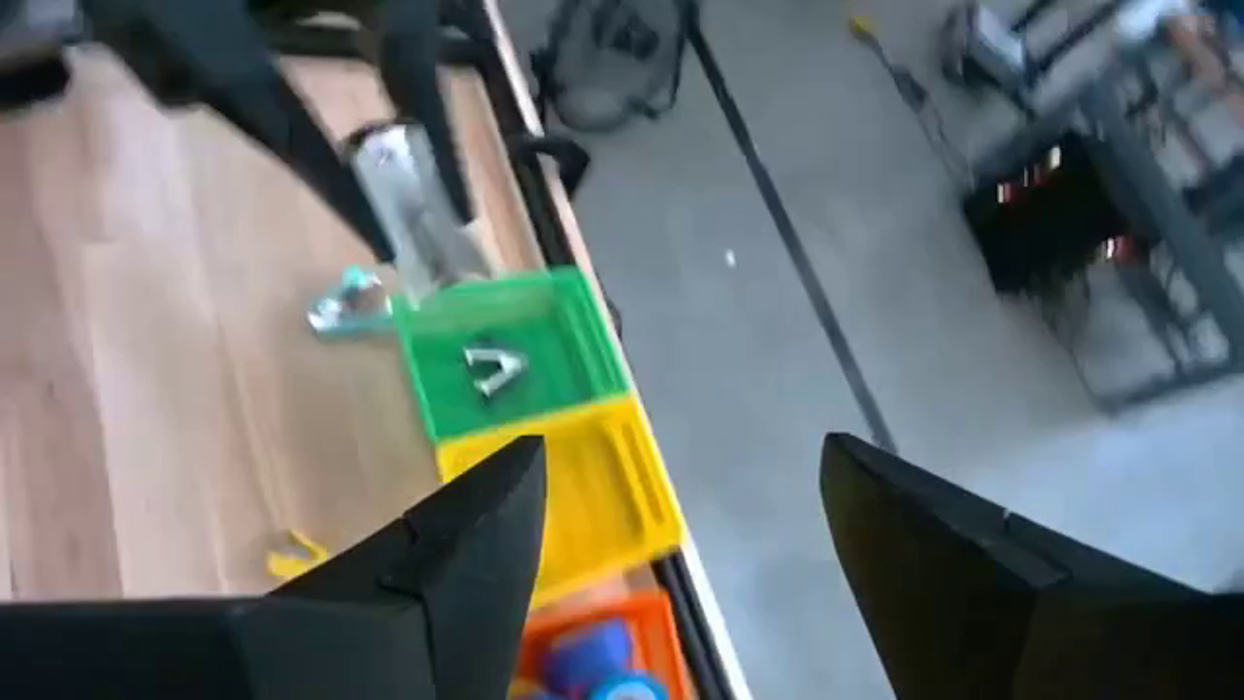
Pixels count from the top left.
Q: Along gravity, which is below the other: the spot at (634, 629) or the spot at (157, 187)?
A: the spot at (157, 187)
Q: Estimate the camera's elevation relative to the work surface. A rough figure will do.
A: 18 in
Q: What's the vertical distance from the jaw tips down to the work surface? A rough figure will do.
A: 14 in
